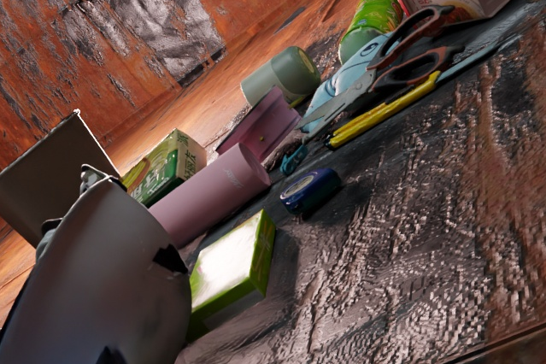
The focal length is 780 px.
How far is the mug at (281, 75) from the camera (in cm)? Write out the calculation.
Edge pixels: (249, 104), (313, 61)
Actual size across the view ≈ 12.4 cm
Size in the image = √((313 - 249)² + (104 - 61)²) = 77 px
Depth = focal length · actual size / size in the image = 780 · 12.4 / 77 = 125.6 cm
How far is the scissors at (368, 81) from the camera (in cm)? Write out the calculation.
Edge pixels: (302, 139), (446, 6)
Actual size across the view ≈ 22.4 cm
Size in the image = √((446 - 302)² + (139 - 6)²) = 196 px
Depth = focal length · actual size / size in the image = 780 · 22.4 / 196 = 89.1 cm
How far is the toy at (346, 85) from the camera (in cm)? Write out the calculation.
Edge pixels: (303, 115), (394, 32)
Actual size across the view ≈ 15.3 cm
Size in the image = √((394 - 303)² + (115 - 32)²) = 123 px
Depth = focal length · actual size / size in the image = 780 · 15.3 / 123 = 97.0 cm
